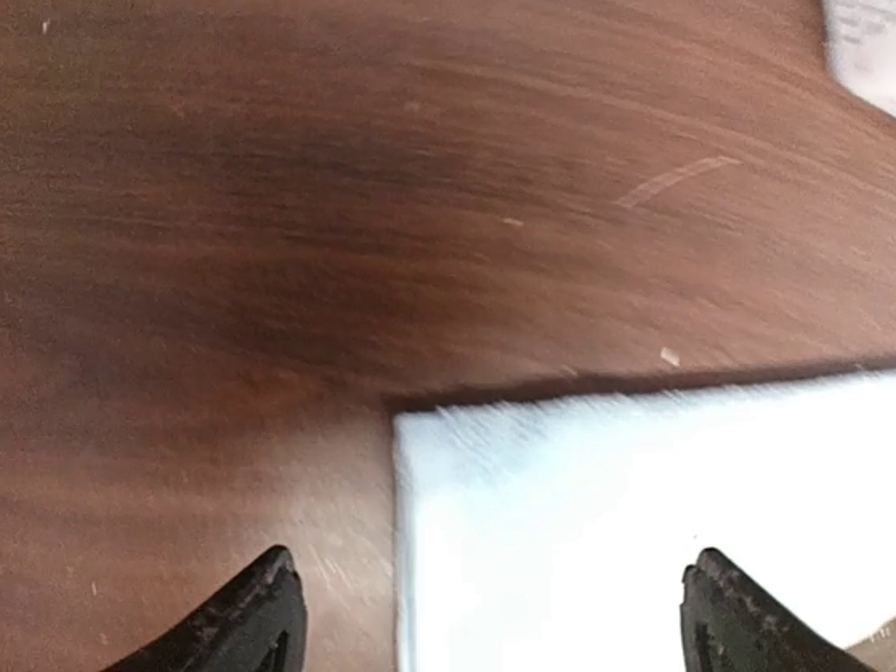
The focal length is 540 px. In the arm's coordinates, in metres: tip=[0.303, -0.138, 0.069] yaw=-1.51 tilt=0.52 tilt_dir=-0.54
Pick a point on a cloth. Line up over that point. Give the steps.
Cloth: at (555, 518)
Where the gripper would land: (429, 484)
Error right in the picture ≈ 0.041 m
Error up in the picture ≈ -0.017 m
Picture right, in the arm's axes = (cos(yaw), sin(yaw)) = (cos(-1.51), sin(-1.51)) = (0.061, -0.998)
Picture up, in the arm's axes = (-sin(yaw), cos(yaw)) = (0.998, 0.061)
Move = error right × picture right + error up × picture up = 0.041 × (0.061, -0.998) + (-0.017) × (0.998, 0.061) = (-0.014, -0.042) m
Target = tip + move = (0.303, -0.138) + (-0.014, -0.042) = (0.289, -0.180) m
Distance to move = √((-0.014)² + (-0.042)²) = 0.044 m
Lined up before the move (within 0.02 m)? 0.044 ≥ 0.02, so no
